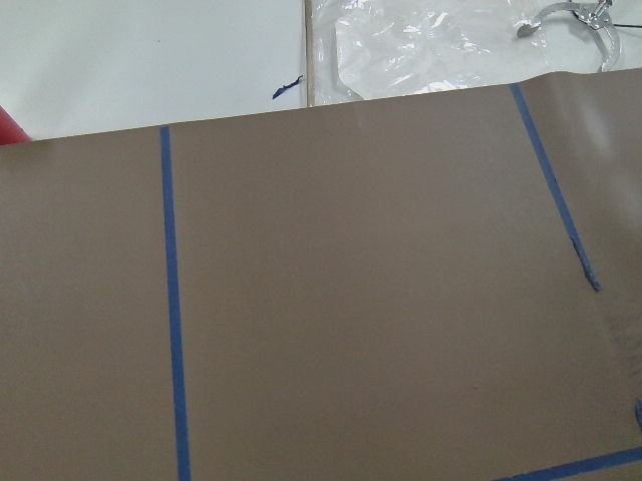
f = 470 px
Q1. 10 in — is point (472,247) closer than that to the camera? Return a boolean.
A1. false

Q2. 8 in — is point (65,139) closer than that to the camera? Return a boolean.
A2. false

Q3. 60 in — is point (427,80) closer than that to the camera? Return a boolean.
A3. true

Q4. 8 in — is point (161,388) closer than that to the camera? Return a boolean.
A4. false

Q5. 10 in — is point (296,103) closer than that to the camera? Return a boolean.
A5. false

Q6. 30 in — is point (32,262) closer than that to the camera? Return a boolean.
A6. true

